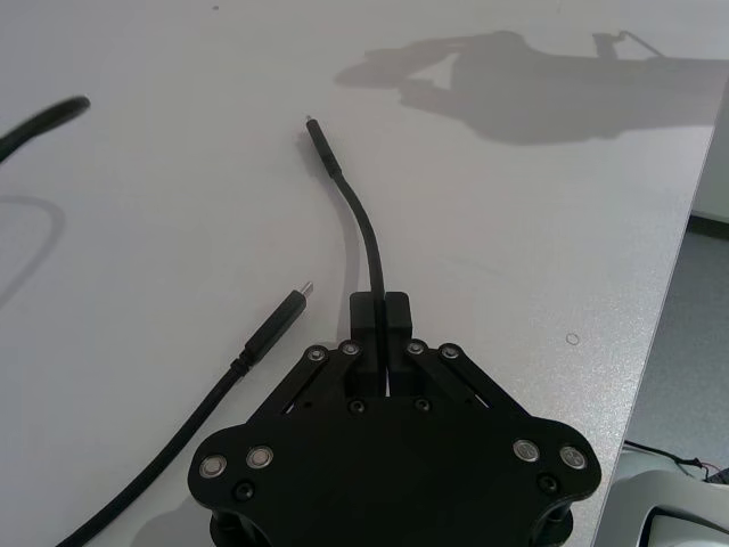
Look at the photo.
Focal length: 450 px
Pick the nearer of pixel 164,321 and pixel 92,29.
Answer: pixel 164,321
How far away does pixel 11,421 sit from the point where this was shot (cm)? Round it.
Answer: ~16 cm
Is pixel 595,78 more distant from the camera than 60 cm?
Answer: nope
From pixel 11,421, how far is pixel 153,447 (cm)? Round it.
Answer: ~6 cm
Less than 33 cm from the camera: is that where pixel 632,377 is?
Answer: yep
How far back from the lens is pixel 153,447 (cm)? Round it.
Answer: ~16 cm
